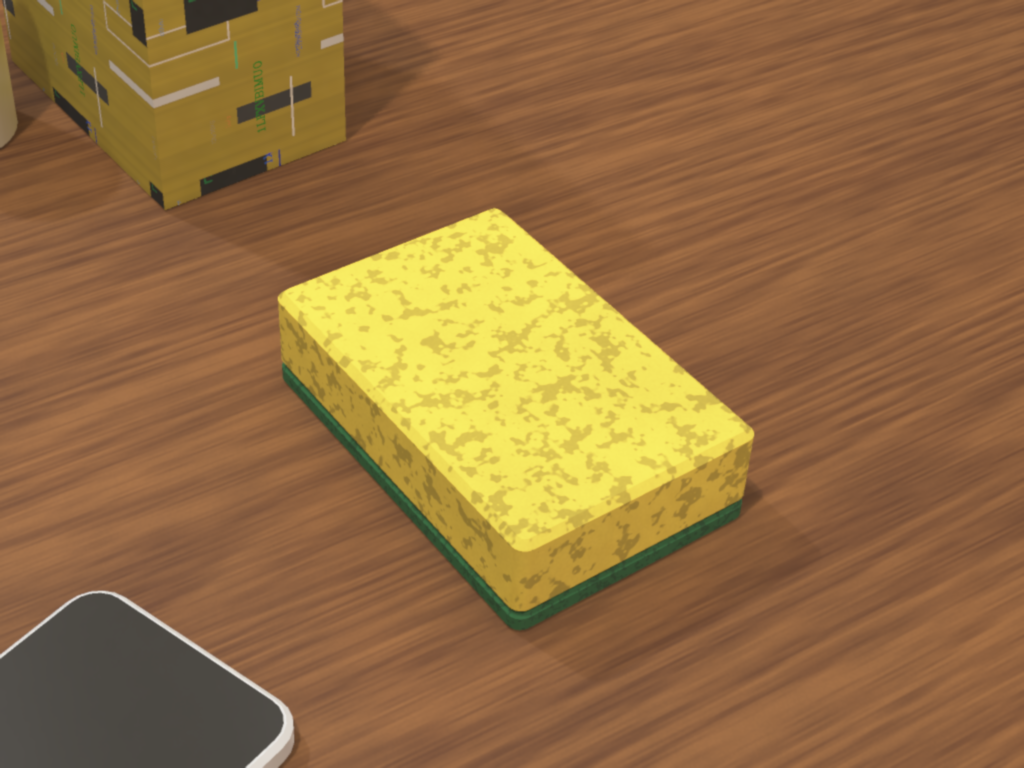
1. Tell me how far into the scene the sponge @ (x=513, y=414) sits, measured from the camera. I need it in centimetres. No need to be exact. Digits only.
46
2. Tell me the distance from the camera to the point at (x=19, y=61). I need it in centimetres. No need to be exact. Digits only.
62
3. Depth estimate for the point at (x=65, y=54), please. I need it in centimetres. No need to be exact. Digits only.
58
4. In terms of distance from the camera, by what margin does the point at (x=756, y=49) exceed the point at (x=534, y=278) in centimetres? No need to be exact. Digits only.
15
